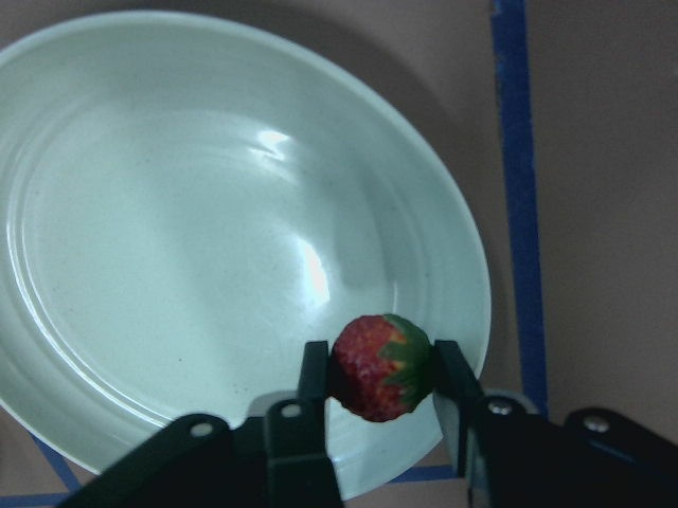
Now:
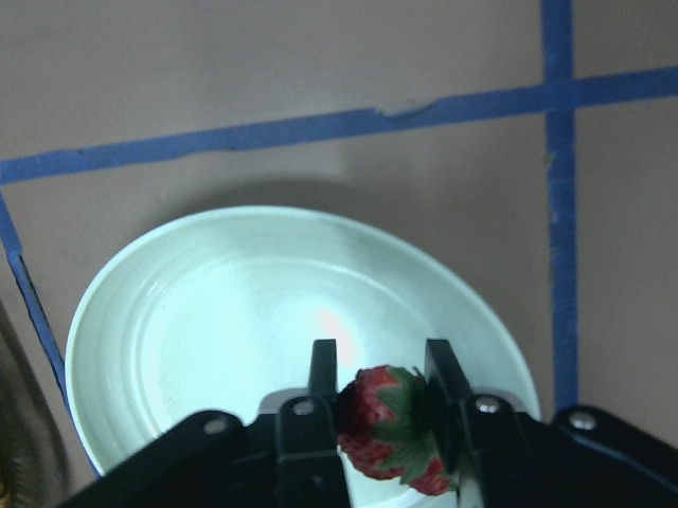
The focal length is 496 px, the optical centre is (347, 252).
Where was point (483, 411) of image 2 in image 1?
on the gripper
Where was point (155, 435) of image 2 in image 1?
[63, 354]
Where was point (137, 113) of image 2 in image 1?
out of view
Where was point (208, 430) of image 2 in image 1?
on the gripper
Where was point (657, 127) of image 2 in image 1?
out of view
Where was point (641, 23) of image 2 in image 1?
out of view
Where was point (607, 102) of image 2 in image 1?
out of view
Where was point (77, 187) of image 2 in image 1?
out of view
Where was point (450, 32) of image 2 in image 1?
out of view
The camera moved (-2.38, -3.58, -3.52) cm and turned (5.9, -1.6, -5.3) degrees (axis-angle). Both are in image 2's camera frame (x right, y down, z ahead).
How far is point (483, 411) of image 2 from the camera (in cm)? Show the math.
Same point in image 1: it moves with the camera, so can't triangulate
Depth ≈ 11.1 cm
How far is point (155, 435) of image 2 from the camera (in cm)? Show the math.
Same point in image 1: (63, 354)
Lens distortion: small
With the camera's turn undone = (63, 354) rotated by (-5.9, 1.6, 5.3) degrees = (64, 380)
Disparity in x = 64 - 155 = -91 px
Pixels from centre = 64 - 347 = -283 px
Depth = (focal length × move right - pixels from centre × move ahead) / disparity = (496 × (-2.38) - (-283) × (-3.52)) / (-91) = (-1180.48 - 996.16) / (-91) = -2176.64 / (-91) = 23.9 cm
